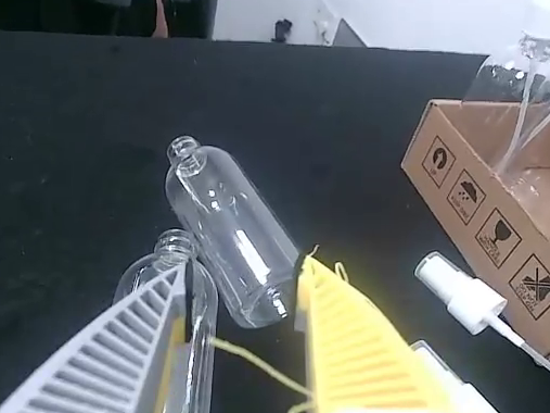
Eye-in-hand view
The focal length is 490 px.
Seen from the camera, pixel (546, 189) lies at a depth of 0.35 m.
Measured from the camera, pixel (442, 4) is 1.05 m away.
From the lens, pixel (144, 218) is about 0.26 m away.
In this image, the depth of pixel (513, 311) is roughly 0.26 m.
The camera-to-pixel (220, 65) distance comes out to 0.39 m.
